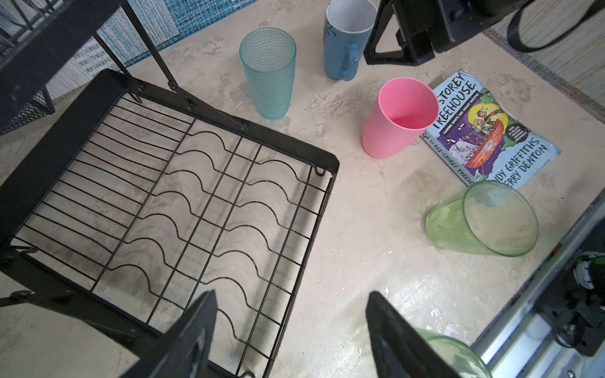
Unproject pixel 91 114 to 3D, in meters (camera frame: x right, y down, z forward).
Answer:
(-0.331, -0.107, 0.349)

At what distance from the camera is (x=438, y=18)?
150 mm

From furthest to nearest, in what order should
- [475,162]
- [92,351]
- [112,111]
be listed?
[112,111] > [475,162] > [92,351]

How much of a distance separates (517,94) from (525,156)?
0.155 m

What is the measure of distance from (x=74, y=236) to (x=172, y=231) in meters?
0.144

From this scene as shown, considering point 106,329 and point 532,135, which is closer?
point 106,329

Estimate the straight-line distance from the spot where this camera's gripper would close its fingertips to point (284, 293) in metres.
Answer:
0.216

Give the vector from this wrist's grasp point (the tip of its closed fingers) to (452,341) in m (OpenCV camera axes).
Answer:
(0.154, 0.092, 0.107)

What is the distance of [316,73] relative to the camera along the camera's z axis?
16.35 inches

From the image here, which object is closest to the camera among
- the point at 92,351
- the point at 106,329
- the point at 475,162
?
the point at 106,329

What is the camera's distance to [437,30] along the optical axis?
155mm

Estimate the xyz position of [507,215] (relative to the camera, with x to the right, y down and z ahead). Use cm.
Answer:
(26.3, 3.7, 25.8)

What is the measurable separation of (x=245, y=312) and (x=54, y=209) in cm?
32.2

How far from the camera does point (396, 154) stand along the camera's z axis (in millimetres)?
365

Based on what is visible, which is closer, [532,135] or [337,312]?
[337,312]

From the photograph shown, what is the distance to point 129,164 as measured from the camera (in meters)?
0.347

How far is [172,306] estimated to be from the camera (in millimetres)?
286

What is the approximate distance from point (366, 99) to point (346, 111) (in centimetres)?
4.8

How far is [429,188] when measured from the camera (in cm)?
34.7

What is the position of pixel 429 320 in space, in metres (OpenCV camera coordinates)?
(0.187, 0.176, 0.288)

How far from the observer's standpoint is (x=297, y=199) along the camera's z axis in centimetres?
32.9

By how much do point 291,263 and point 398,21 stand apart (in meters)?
0.279

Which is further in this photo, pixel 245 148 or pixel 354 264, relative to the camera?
pixel 245 148

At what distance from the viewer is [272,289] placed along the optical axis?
293mm

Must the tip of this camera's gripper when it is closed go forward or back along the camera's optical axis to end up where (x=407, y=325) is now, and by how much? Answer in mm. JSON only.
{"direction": "back", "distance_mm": 24}

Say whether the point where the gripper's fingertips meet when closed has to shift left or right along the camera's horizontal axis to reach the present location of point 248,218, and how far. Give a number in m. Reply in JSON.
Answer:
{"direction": "left", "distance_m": 0.067}

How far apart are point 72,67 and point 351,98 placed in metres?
0.548
